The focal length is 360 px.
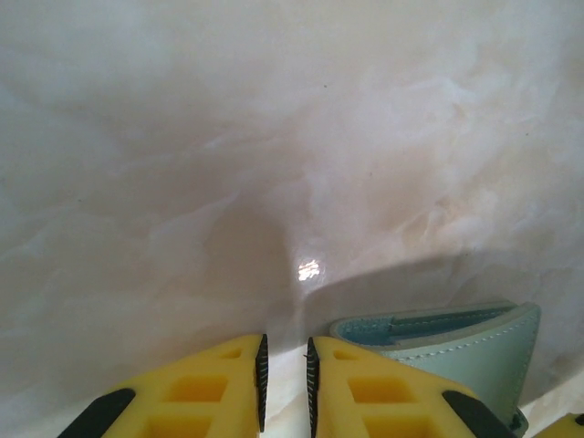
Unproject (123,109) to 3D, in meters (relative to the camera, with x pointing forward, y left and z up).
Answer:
(0.067, 0.031, 0.021)

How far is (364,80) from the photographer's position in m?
0.08

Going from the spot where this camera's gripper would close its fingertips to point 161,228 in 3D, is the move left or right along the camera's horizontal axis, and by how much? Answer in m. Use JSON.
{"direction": "left", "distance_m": 0.027}

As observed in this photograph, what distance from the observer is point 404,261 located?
0.342ft

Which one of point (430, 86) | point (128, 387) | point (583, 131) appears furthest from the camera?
point (583, 131)

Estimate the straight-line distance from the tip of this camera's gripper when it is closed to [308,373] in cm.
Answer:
1.2

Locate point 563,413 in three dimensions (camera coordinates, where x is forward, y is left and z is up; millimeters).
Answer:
(171, -133, -92)

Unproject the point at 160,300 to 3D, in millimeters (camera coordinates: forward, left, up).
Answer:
(81, 28, -18)

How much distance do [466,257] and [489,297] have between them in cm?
2.2

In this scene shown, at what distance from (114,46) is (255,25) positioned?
27 mm

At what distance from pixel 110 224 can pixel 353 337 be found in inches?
2.72

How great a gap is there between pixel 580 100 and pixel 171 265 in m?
0.13

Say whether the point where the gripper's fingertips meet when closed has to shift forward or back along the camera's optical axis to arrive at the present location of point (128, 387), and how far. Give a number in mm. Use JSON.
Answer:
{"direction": "back", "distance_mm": 30}

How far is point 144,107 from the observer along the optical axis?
68 mm

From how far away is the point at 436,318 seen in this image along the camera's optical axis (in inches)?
4.39

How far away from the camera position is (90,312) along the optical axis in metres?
0.08

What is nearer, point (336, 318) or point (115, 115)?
point (115, 115)

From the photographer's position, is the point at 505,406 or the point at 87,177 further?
the point at 505,406

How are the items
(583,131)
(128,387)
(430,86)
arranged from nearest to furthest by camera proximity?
(128,387)
(430,86)
(583,131)

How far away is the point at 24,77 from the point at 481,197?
4.53 inches

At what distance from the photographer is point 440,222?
0.343 feet

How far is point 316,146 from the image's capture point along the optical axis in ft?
0.27

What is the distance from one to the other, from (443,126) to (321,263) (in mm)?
49

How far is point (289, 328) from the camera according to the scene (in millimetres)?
96

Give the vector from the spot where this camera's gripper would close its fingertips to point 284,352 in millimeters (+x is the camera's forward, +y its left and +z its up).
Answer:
(5, 1, -2)

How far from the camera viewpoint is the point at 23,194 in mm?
65
